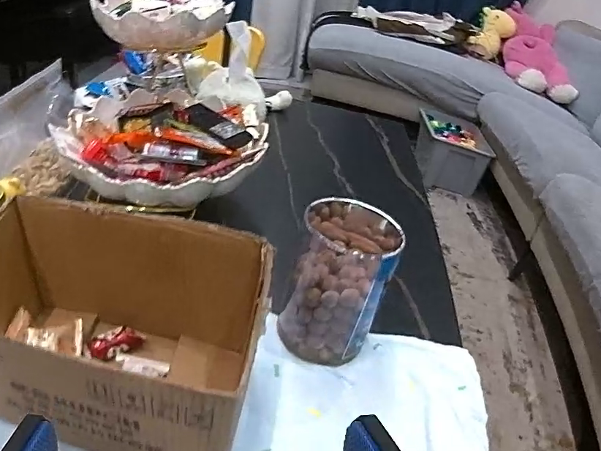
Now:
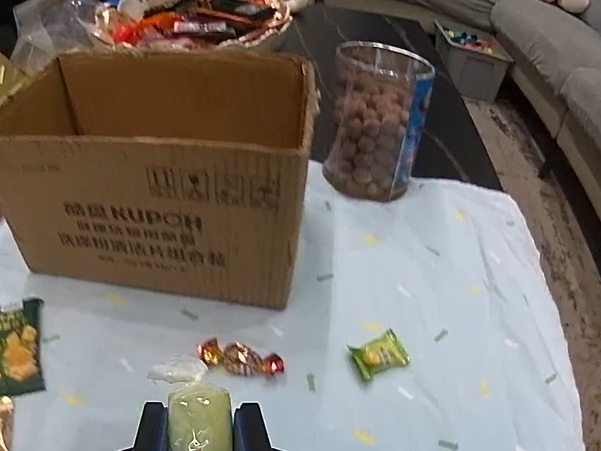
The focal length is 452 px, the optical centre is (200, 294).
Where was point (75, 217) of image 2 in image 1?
[20, 392]
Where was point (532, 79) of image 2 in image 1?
[512, 178]
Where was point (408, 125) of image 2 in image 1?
[368, 298]
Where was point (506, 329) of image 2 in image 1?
out of view
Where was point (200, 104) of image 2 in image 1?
[155, 268]
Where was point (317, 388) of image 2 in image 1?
out of view
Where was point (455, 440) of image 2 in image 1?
out of view
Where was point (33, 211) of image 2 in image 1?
out of view
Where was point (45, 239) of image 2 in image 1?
out of view
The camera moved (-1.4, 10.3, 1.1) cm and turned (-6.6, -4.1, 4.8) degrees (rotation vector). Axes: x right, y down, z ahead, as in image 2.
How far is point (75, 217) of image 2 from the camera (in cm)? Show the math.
In image 1: (20, 392)
Lens distortion: too large to triangulate
Estimated depth ≈ 31.9 cm
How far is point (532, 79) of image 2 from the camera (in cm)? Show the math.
In image 1: (512, 178)
Lens distortion: too large to triangulate
Estimated depth ≈ 105.1 cm
